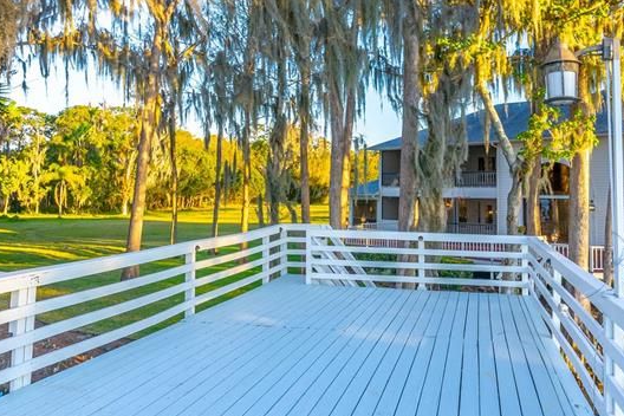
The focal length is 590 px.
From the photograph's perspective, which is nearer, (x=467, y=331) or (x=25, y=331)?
(x=25, y=331)

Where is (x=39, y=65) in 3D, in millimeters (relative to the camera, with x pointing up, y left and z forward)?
(2487, 4669, 10198)

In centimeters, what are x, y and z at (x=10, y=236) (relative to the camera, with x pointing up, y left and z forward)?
(-97, 1133, 2323)

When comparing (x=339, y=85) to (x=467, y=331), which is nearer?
(x=467, y=331)

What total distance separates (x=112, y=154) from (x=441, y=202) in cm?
2422

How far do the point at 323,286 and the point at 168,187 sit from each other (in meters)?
26.8

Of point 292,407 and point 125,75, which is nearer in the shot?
point 292,407

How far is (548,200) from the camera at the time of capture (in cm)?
1636

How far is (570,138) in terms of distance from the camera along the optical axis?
25.8 ft

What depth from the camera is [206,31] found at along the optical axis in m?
4.81

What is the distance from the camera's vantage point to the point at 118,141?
22.6m

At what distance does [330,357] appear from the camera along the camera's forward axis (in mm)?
4105

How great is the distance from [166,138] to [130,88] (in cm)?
339

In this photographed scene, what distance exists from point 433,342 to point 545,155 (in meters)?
4.53

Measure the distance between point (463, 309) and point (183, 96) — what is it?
329 inches

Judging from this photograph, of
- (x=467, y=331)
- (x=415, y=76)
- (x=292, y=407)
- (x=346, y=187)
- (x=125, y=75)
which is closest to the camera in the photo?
(x=292, y=407)

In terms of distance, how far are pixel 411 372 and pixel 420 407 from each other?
0.58 meters

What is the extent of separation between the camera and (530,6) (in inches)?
307

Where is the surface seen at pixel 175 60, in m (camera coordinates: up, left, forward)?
(2.88, 2.63, 11.31)

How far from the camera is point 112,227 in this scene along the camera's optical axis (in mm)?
28714

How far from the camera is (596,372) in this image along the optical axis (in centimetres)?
285

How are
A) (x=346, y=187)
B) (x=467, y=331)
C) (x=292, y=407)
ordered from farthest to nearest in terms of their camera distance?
(x=346, y=187) → (x=467, y=331) → (x=292, y=407)

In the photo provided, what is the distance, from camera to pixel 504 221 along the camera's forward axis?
15549 mm
